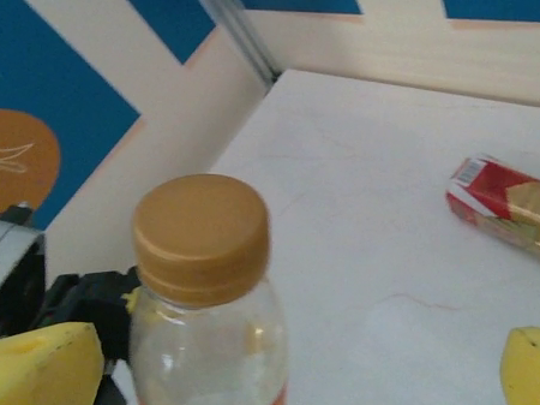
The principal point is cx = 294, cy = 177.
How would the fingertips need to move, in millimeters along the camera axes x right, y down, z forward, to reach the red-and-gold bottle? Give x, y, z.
(223, -5, 361)
